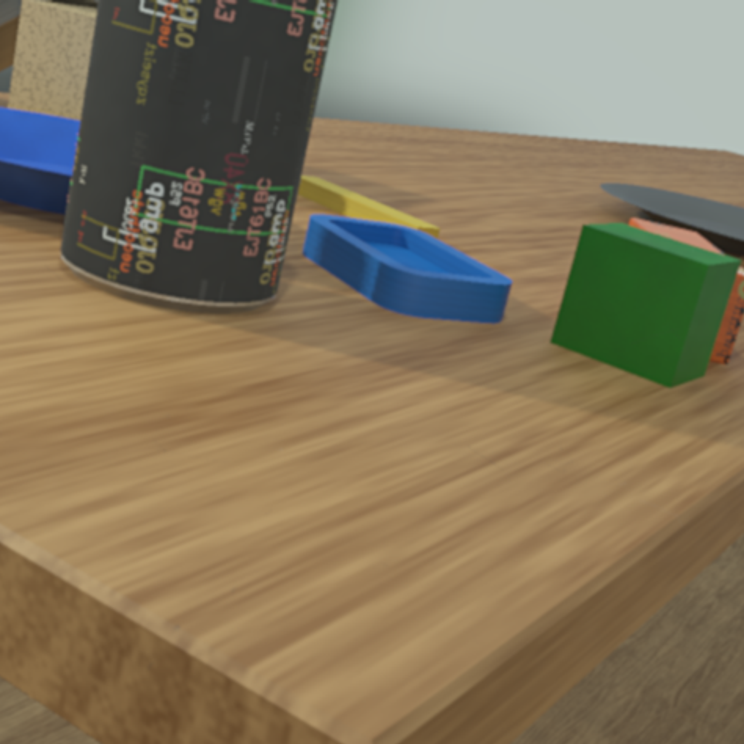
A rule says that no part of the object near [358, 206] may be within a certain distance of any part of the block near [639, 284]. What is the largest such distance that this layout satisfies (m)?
0.127
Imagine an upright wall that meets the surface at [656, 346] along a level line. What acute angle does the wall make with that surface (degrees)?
0
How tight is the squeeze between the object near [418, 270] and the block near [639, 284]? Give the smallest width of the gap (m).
0.023
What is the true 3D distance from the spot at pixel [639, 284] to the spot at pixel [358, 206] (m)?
0.212
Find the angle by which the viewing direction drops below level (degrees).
17
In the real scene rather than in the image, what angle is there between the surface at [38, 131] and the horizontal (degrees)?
32
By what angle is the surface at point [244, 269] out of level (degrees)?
90
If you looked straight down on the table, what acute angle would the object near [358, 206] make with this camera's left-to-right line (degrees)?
49
